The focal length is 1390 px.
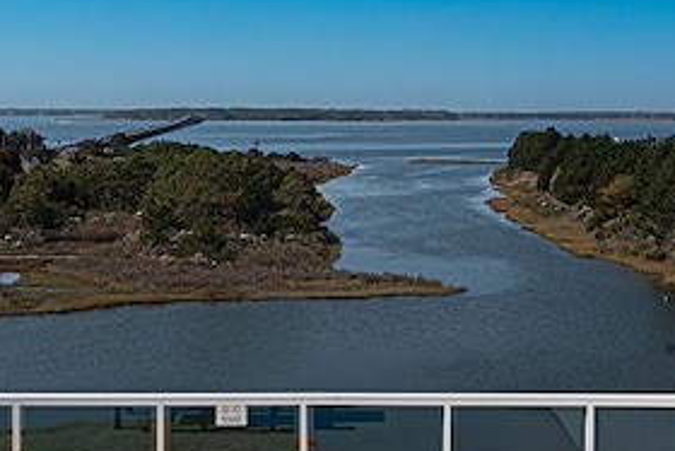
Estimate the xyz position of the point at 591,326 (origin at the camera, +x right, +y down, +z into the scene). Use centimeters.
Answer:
(651, 261, 3627)

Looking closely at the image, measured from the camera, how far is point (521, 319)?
121ft

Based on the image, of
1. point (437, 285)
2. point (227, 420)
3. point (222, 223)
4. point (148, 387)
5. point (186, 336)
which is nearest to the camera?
point (227, 420)

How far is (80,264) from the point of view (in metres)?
48.5

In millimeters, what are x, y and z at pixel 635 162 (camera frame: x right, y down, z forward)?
(13904, -2923, 66397)

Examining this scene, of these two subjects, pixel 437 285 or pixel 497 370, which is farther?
pixel 437 285

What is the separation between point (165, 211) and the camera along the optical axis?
184 feet

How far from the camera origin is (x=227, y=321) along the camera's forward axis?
37661 mm

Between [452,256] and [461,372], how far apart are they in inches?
789

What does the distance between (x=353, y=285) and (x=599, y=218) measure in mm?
21019

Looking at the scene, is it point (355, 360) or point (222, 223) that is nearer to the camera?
point (355, 360)

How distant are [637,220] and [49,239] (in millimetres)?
23592

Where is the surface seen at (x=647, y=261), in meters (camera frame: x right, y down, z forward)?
(11.04, 1.30, 50.61)

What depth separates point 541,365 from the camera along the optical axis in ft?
103

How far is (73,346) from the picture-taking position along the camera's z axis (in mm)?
33366

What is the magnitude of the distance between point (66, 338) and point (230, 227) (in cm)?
2163

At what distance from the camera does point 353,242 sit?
5421cm

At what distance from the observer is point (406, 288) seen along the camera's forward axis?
135ft

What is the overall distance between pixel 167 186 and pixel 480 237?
14.8 m

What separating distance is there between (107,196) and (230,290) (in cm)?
2462

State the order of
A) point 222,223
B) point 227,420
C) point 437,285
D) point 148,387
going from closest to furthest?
point 227,420
point 148,387
point 437,285
point 222,223

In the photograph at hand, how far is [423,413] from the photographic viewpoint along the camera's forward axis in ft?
21.0

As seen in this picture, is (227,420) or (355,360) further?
(355,360)
